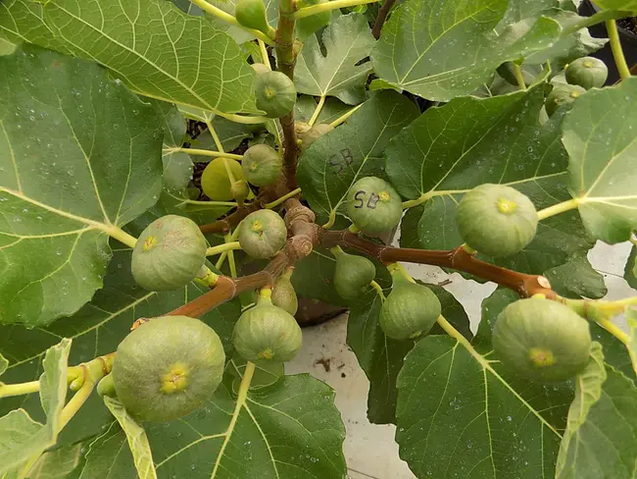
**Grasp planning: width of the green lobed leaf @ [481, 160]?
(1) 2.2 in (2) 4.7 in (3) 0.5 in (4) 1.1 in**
(2) 4.7 in

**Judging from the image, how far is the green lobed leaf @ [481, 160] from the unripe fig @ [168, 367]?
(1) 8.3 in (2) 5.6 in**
(1) 8.3 in

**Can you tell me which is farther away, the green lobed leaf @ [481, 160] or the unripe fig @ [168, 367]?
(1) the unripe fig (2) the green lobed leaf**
(2) the green lobed leaf

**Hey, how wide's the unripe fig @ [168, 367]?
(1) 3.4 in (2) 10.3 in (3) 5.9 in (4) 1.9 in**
(4) 1.9 in

